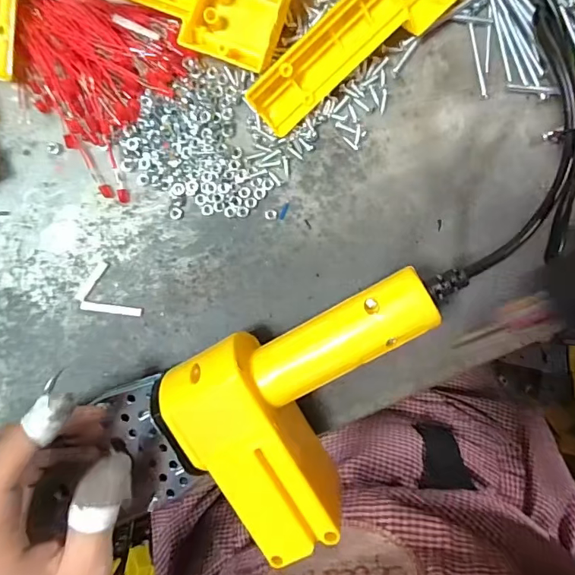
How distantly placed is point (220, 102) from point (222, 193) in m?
0.055

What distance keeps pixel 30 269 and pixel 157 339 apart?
8.8 cm

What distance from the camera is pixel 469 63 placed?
268 millimetres

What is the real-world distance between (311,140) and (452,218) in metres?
0.100

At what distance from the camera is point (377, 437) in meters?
0.406

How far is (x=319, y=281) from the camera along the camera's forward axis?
27.6cm

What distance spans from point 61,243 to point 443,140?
0.243 metres

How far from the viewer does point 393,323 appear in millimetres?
216

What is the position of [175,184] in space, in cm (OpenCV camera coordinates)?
(-6.7, -6.3, 26.7)

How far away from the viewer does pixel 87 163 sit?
26.6 cm

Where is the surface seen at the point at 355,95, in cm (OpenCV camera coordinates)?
(4.2, -11.7, 26.5)

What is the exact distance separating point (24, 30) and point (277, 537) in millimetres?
313

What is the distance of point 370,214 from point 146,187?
138mm

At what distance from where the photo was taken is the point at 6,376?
27.5 centimetres

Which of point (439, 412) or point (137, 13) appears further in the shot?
point (439, 412)

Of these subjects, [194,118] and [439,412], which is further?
[439,412]

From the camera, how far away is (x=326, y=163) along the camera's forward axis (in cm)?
27.1

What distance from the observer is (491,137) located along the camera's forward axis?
273mm

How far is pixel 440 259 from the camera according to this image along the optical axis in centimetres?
27.7

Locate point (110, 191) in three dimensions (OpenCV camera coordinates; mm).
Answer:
(-107, -59, 268)
